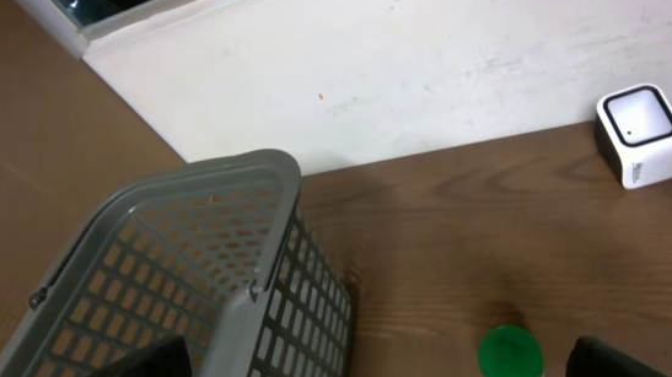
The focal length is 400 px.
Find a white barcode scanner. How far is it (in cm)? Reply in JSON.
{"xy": [644, 140], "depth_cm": 52.8}
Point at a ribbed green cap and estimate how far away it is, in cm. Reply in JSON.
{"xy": [510, 353], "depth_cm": 41.4}
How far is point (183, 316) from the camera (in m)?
0.57
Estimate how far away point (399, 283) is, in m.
0.60
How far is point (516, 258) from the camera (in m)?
0.56
